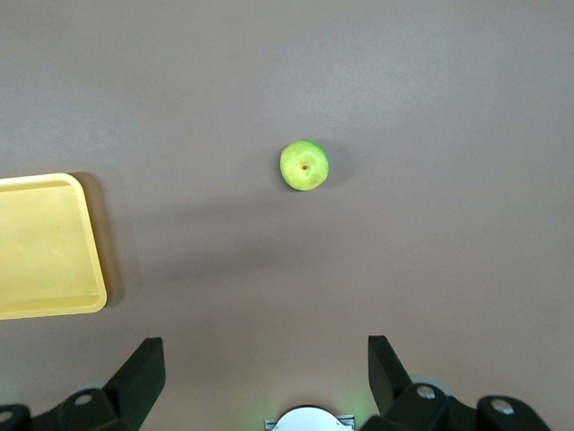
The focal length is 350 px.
**Question:** Relative to the photo, should the apple be pushed down or up so it arrives at the tray seen at 50,269?
**Answer:** down

**Question:** Direction check: does moving the tray seen at 50,269 to the apple mean going left or right in the image?
**Answer:** right

**Question:** Does the apple come in narrower than 4 centimeters?
**Answer:** no

